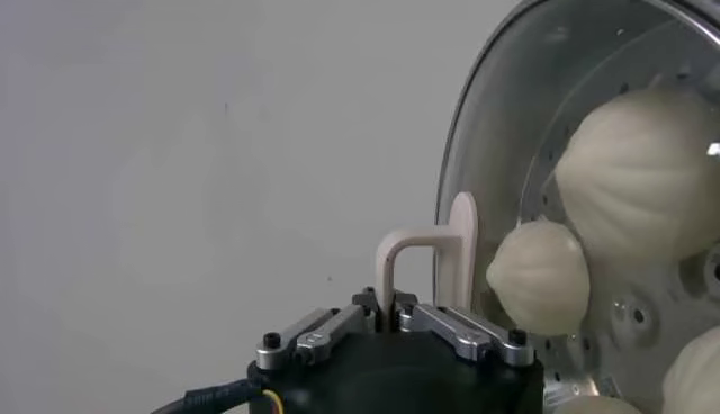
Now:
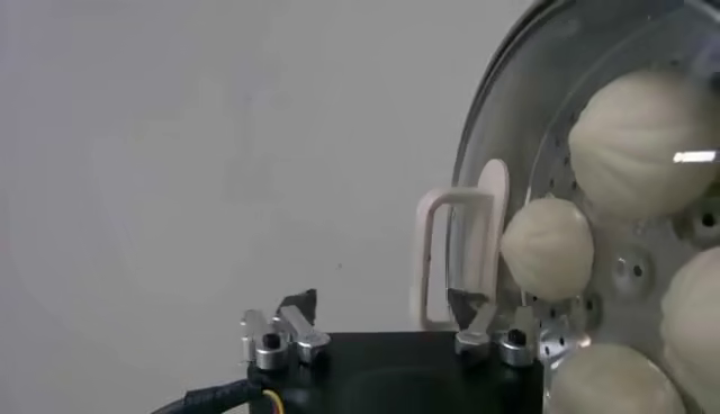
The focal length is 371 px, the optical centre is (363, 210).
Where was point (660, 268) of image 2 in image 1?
[665, 319]
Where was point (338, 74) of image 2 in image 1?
[323, 79]
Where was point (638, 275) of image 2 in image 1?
[639, 320]
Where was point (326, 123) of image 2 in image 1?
[313, 131]
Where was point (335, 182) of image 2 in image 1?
[325, 193]
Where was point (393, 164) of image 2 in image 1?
[384, 172]
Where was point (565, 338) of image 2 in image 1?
[561, 374]
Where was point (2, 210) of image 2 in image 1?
out of view
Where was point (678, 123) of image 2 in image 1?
[680, 162]
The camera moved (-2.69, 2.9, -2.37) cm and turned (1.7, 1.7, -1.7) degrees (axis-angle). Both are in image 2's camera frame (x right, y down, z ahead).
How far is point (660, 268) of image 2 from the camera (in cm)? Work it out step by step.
Same point in image 1: (665, 319)
Lens distortion: small
With the camera's turn undone = (665, 319) rotated by (-1.7, -1.7, 1.7) degrees = (646, 337)
Shift in y = 337 - 268 = 69 px
Pixels from centre = 337 - 210 = 127 px
Depth = (focal length * move down - pixels from centre * move ahead) / shift = (371 * 2.9 - 127 * (-2.37)) / 69 = (1075.9 - (-300.99)) / 69 = 1376.89 / 69 = 20.0 cm
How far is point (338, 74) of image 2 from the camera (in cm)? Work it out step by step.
Same point in image 1: (323, 79)
Lens distortion: small
With the camera's turn undone = (323, 79) rotated by (-1.7, -1.7, 1.7) degrees = (316, 90)
Shift in x = 316 - 338 = -22 px
Pixels from centre = 316 - 363 = -47 px
Depth = (focal length * move right - pixels from centre * move ahead) / shift = (371 * (-2.69) - (-47) * (-2.37)) / (-22) = (-997.99 - 111.39) / (-22) = -1109.38 / (-22) = 50.4 cm
